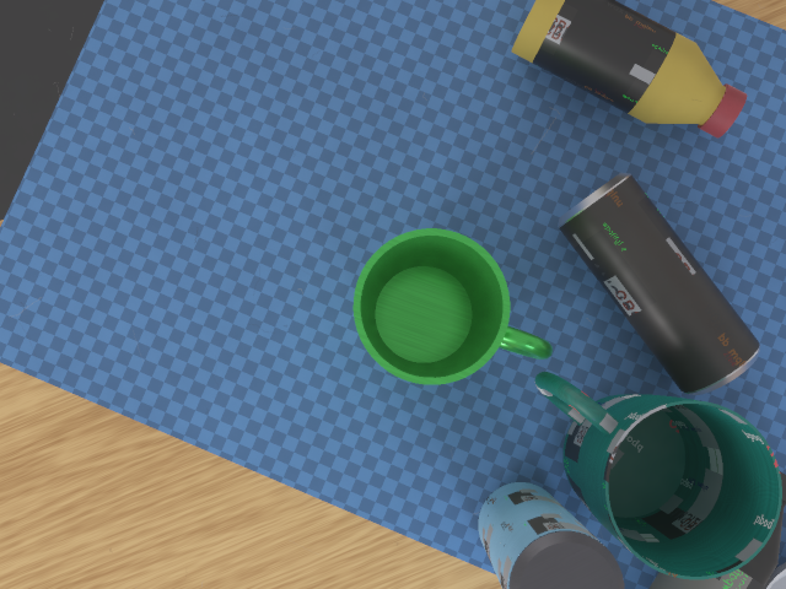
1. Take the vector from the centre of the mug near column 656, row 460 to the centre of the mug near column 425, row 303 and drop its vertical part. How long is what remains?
About 15.5 centimetres
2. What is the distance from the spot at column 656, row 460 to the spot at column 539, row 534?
About 15.7 centimetres
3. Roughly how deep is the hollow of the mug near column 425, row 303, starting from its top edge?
About 10.0 centimetres
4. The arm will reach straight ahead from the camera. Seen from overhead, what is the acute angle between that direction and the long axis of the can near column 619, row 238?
About 36 deg
